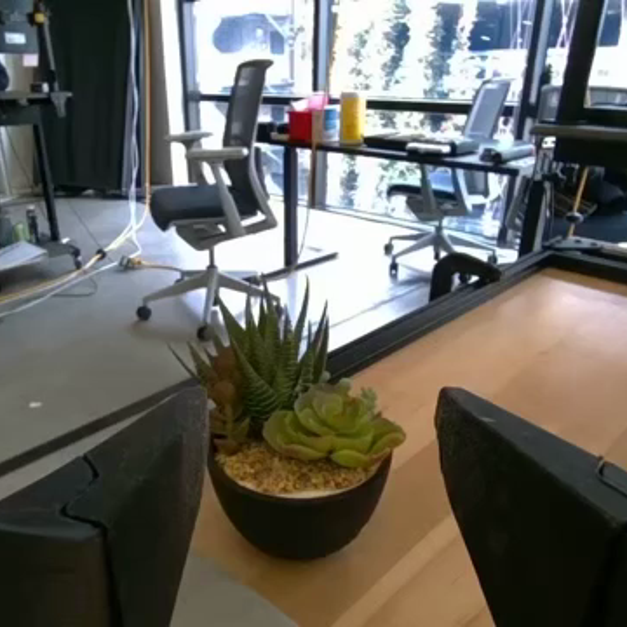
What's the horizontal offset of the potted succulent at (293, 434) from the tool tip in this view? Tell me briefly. It comes to 0.1 cm to the left.
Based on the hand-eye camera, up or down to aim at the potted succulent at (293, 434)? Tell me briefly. Shift down.
